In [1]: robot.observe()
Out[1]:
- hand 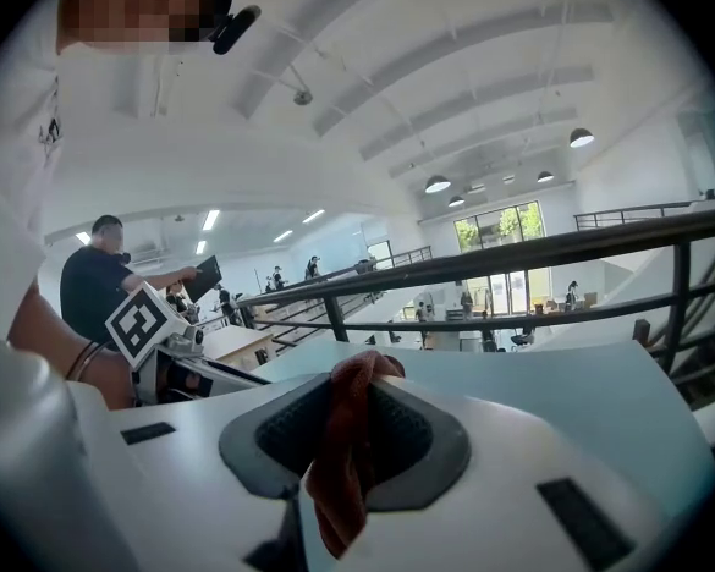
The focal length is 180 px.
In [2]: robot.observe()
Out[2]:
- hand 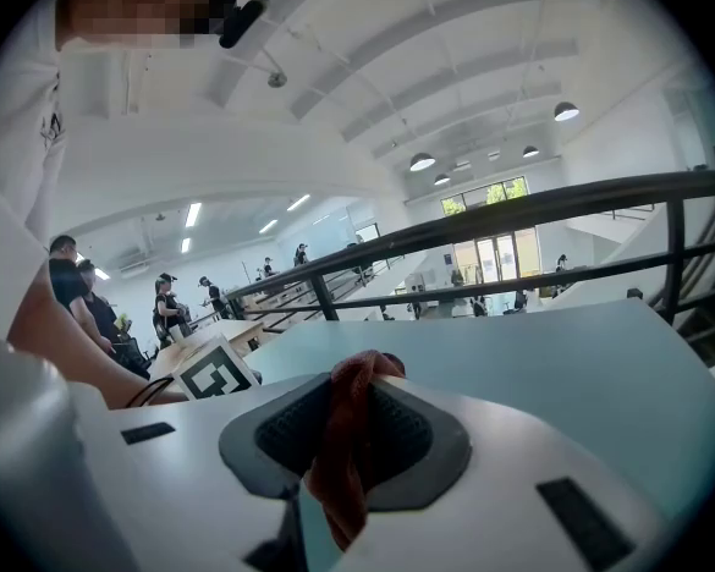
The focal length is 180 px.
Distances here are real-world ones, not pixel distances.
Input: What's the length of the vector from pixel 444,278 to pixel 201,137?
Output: 28.6 feet
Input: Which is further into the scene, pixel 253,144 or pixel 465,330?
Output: Pixel 253,144
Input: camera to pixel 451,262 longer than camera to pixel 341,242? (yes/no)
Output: Yes
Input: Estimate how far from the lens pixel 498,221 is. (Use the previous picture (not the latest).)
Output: 19.3 feet
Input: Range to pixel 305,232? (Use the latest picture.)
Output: 20.4 feet
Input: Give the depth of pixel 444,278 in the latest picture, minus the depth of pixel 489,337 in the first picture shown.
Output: 10.2 feet
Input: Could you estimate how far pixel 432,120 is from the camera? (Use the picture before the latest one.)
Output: 9.9 feet
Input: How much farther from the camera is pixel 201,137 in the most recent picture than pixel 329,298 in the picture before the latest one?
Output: 1.9 feet
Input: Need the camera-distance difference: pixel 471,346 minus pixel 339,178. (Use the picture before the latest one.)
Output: 6.0 feet
